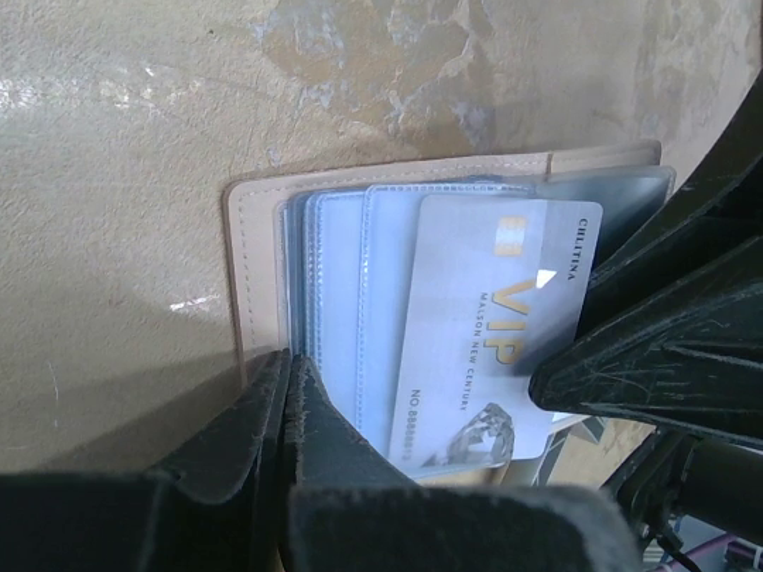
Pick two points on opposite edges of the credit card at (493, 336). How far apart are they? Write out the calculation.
True size ≈ 4.6 cm
Opposite edges: (405, 324), (562, 346)
Size in the image = √((562 - 405)² + (346 - 324)²) = 159 px
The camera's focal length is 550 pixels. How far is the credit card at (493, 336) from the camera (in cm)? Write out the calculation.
Depth = focal length · true size / size in the image = 550 · 4.6 / 159 = 15.9 cm
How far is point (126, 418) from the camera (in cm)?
12.7
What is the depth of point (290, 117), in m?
0.14
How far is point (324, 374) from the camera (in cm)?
15.2
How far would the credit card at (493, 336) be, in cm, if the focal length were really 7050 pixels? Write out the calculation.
Depth = focal length · true size / size in the image = 7050 · 4.6 / 159 = 204.0 cm
